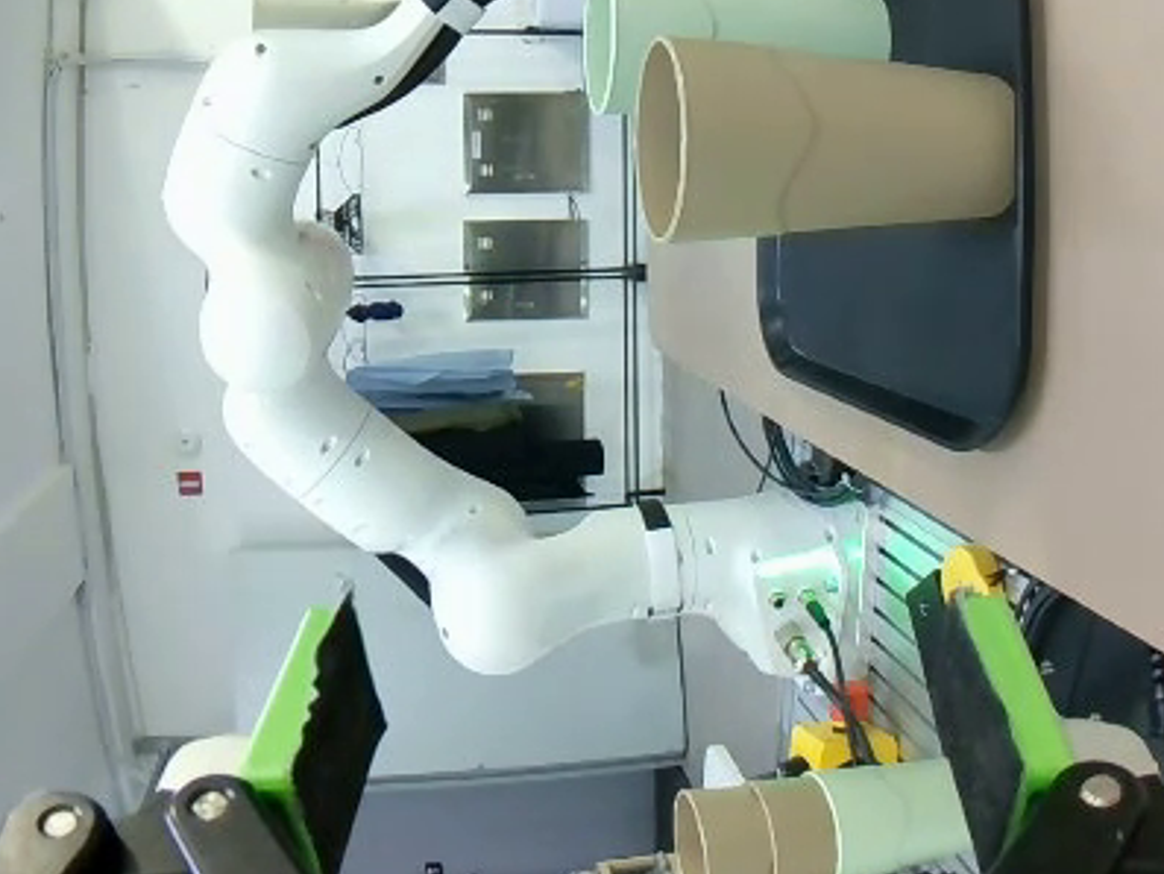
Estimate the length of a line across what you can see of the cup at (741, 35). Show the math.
Physical size ≈ 17.0 cm
Edge pixels: (584, 35), (889, 35)
Apparent size = 889 − 584 = 305 px
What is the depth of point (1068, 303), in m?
0.418
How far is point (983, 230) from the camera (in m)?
0.477
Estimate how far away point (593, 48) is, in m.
0.591
